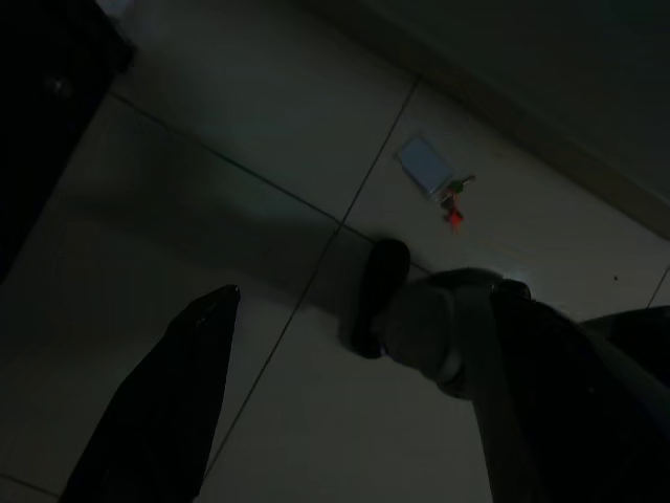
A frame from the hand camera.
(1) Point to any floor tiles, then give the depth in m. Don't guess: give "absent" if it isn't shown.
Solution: [262, 135], 0.600 metres
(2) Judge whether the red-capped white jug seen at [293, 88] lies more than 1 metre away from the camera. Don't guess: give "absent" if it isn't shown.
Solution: absent
